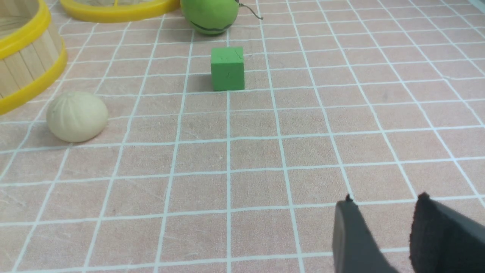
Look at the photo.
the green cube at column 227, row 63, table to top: 0.035 m.
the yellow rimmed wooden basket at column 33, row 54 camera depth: 0.368 m.
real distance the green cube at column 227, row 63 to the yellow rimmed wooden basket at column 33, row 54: 0.208 m.
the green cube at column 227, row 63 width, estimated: 0.034 m.
